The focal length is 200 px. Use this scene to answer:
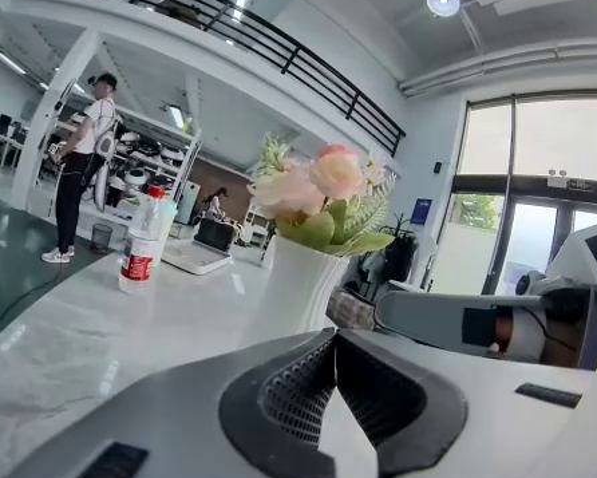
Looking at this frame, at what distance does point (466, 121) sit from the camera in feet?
8.81

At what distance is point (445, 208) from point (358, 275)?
6.211 feet

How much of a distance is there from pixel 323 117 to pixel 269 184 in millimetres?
3143

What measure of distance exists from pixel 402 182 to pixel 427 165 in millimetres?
581

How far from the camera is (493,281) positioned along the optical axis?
1.93m

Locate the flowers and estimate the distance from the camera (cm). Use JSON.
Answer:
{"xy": [321, 185], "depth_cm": 13.9}

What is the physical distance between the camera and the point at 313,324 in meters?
0.18

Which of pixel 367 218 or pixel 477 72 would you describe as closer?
pixel 367 218

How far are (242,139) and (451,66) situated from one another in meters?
4.70

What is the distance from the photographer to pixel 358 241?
183mm

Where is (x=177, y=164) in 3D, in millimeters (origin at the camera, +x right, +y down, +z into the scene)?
(-1545, -918, 2334)

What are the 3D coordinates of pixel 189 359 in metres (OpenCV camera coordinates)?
(-0.179, 0.191, 0.287)

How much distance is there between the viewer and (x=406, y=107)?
3687 millimetres

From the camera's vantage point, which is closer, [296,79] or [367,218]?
[367,218]

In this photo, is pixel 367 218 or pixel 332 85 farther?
pixel 332 85

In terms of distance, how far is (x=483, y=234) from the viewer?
2213 mm

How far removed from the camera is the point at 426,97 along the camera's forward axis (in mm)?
3336

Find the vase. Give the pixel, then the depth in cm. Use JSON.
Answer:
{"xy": [296, 283], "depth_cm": 18.2}

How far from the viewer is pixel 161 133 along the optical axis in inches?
90.14
